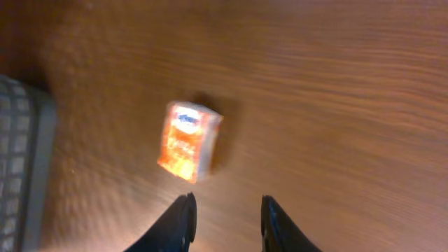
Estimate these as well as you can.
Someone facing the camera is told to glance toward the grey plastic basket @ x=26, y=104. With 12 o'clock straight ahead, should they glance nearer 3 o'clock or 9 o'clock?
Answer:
3 o'clock
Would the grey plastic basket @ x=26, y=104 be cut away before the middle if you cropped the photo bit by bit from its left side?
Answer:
yes
